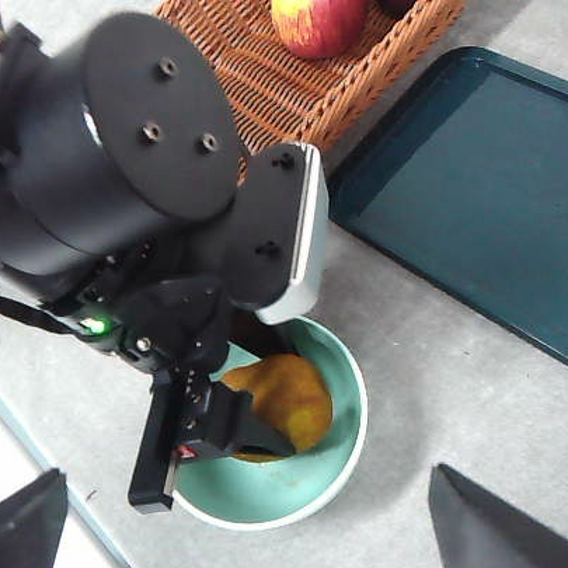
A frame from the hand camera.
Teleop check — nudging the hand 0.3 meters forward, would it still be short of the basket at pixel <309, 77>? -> yes
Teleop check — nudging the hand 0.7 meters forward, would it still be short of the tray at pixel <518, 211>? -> no
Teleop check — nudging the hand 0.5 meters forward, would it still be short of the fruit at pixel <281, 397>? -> no
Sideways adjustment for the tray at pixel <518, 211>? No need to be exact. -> Around 17 centimeters right.
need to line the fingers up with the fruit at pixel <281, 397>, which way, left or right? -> Right, judging by the image.
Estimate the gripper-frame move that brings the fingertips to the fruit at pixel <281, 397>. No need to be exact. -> In the end effector's own frame, reaching the fruit at pixel <281, 397> takes a move of 2 centimeters right, 7 centimeters down and 18 centimeters forward.
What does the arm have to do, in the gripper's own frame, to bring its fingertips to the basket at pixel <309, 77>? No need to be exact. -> Go 5 centimeters right, 8 centimeters up and 42 centimeters forward.
